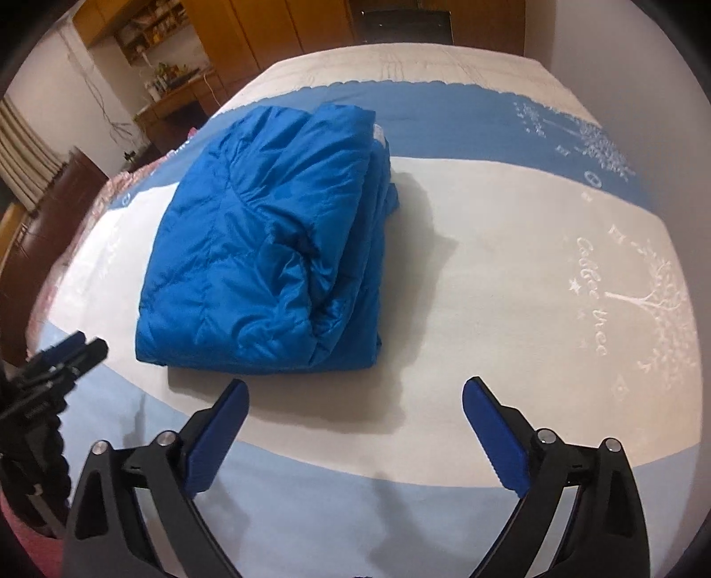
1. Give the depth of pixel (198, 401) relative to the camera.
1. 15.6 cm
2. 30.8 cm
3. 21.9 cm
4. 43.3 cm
3. 21.9 cm
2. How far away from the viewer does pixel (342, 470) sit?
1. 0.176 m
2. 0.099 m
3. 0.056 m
1. 0.176 m
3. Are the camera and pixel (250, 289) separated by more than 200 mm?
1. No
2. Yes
1. No
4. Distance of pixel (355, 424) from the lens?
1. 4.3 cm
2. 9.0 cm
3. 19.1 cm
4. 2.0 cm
3. 19.1 cm
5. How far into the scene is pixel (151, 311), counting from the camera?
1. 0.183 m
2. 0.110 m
1. 0.183 m
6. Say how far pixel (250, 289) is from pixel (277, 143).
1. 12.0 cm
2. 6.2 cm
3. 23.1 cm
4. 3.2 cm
1. 12.0 cm
